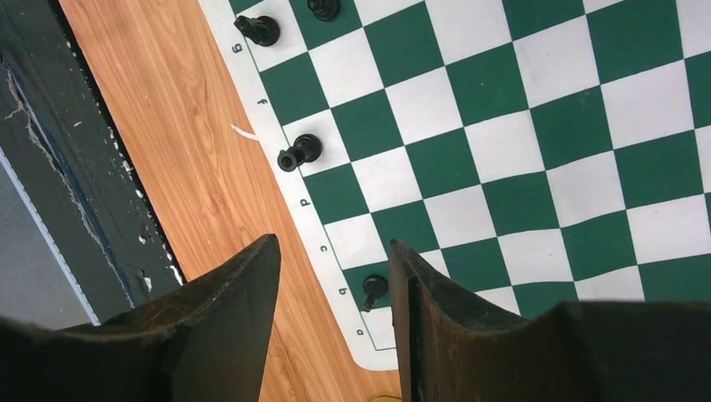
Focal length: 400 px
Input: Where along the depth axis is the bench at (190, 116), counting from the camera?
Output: ~28.2 centimetres
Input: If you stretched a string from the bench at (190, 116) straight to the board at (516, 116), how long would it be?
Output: ~21.7 centimetres
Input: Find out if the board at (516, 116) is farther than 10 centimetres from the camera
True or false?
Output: true
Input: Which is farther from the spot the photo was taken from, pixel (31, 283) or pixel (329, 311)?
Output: pixel (31, 283)
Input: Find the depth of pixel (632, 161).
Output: ~22.1 centimetres
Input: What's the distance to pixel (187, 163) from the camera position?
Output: ~29.6 centimetres
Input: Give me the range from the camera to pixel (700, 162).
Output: ~21.4 centimetres
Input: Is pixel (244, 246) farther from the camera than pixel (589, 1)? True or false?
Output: true
